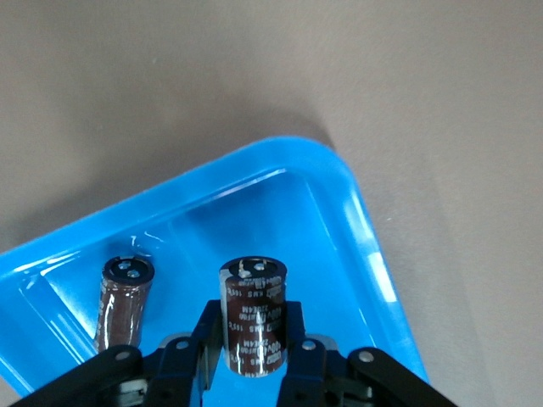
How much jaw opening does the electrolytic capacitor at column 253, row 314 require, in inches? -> Somewhere near 1.1 in.
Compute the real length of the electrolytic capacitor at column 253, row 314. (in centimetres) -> It comes to about 5.2 cm.
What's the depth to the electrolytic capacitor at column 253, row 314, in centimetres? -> 13.7 cm from the camera.
